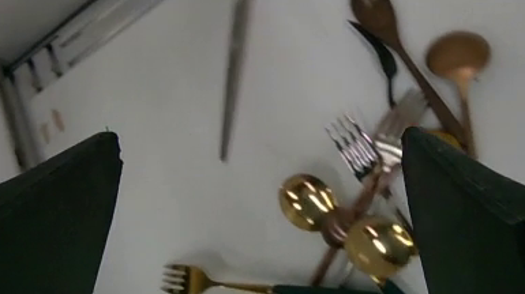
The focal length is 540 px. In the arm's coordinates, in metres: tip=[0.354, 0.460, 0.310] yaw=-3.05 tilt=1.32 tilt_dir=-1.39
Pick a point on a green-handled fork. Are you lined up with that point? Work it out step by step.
Green-handled fork: pixel (250, 289)
Going straight down, the gripper lands at: (399, 246)
Gap right in the picture: about -0.119 m
Gap up in the picture: about -0.024 m
Picture right, in the arm's axes = (cos(yaw), sin(yaw)) = (cos(-3.05), sin(-3.05)) = (-0.996, -0.091)
Picture up, in the arm's axes = (-sin(yaw), cos(yaw)) = (0.091, -0.996)
Move = gap right * picture right + gap up * picture up = -0.119 * (-0.996, -0.091) + (-0.024) * (0.091, -0.996) = (0.116, 0.035) m
New position = tip + move = (0.354, 0.460) + (0.116, 0.035) = (0.470, 0.495) m
Length of the move = sqrt(0.116^2 + 0.035^2) = 0.121 m
Lined up (within 0.02 m)? 0.121 >= 0.02, so no
